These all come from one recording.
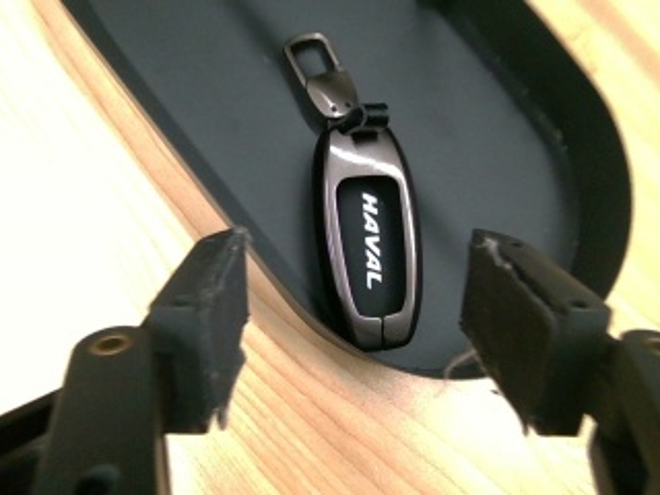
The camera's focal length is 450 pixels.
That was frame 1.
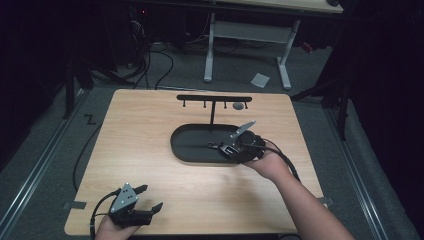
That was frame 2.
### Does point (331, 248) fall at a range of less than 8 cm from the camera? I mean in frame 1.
No.

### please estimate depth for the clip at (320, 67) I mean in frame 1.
Looking through the camera, the clip at (320, 67) is about 20.0 cm away.

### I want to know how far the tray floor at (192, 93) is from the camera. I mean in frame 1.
The picture puts the tray floor at (192, 93) at a depth of 18.9 cm.

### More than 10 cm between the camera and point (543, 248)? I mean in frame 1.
Yes.

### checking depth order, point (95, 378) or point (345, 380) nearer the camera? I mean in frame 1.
Depth-wise, of point (95, 378) and point (345, 380), the nearer is point (95, 378).

